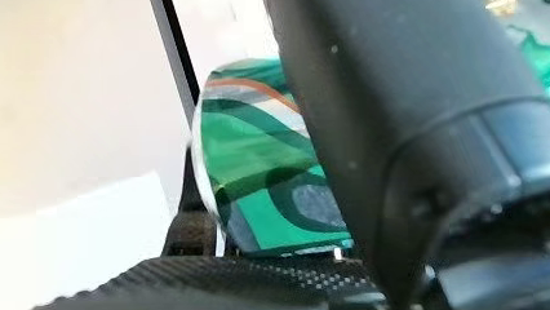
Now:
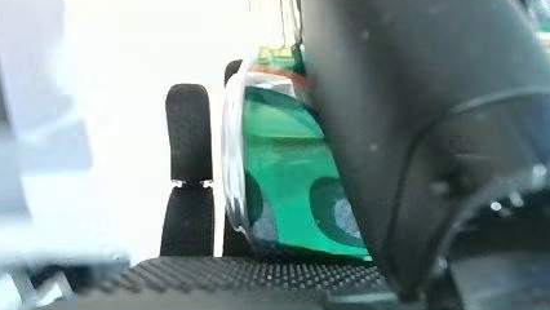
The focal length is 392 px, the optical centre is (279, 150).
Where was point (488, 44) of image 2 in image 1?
moved
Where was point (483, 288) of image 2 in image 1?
moved
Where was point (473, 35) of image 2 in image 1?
moved
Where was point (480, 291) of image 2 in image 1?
moved
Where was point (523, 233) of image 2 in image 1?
on the gripper
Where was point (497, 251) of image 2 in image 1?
on the gripper
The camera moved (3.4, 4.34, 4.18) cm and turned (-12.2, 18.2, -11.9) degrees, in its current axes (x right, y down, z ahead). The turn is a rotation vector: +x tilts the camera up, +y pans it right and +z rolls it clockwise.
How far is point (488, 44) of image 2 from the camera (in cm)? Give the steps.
In image 1: it moved, so can't triangulate
Depth by eye ≈ 5.0 cm
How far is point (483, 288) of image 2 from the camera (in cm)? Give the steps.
In image 1: it moved, so can't triangulate
Depth by eye ≈ 5.0 cm
